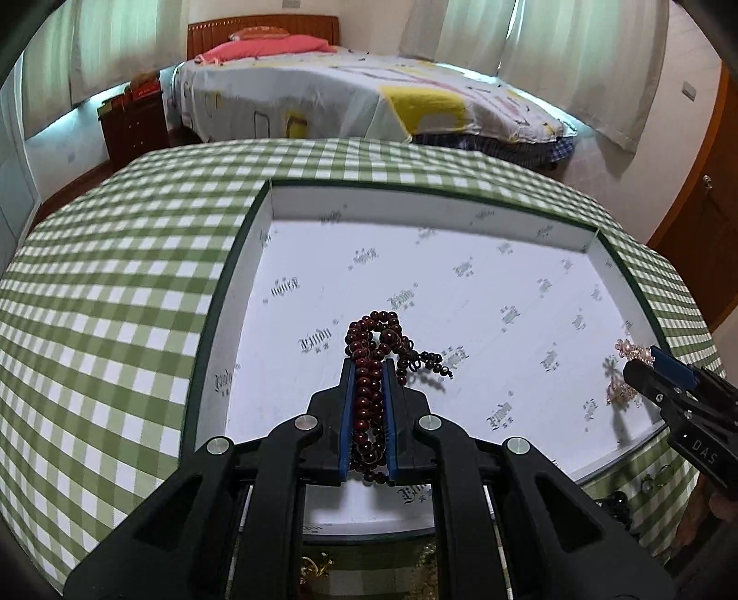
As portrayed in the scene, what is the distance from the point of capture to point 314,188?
0.196 metres

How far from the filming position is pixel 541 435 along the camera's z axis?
0.126 m

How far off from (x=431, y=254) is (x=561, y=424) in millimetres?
149

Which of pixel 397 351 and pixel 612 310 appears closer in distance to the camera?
pixel 397 351

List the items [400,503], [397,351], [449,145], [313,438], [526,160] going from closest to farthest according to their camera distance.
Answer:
[313,438] < [400,503] < [397,351] < [449,145] < [526,160]

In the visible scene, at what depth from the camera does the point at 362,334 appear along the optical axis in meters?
0.137

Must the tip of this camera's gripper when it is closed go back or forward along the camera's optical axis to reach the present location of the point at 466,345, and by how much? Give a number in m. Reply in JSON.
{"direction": "forward", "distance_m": 0.029}

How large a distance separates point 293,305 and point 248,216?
0.062 m

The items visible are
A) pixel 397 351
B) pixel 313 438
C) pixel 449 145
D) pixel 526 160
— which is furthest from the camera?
pixel 526 160

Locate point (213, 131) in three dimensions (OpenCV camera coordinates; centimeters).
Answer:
(-64.4, -68.4, 89.5)

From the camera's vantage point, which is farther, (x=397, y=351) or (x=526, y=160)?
(x=526, y=160)

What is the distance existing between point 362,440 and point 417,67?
1.343 metres

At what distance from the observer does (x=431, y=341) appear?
158 millimetres

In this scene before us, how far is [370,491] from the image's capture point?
103 mm

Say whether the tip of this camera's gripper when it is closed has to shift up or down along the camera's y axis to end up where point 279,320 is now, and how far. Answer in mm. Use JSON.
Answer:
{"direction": "up", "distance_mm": 22}

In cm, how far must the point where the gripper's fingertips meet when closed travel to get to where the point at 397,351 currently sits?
1.7

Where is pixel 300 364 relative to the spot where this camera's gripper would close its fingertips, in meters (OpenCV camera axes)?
(-0.035, -0.001, 0.009)

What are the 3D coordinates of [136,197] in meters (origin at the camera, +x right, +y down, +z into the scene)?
(-0.260, -0.112, 0.223)

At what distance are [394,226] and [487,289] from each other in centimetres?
8.6

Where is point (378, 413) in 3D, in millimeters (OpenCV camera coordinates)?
(4, 46, 106)

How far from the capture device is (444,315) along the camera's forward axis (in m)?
0.171

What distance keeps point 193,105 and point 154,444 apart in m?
1.543

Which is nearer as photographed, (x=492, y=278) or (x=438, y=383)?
(x=438, y=383)

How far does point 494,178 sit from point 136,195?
0.478 m

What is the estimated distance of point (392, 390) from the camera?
0.320ft

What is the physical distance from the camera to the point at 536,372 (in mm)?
152

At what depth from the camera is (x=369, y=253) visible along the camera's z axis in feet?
0.646
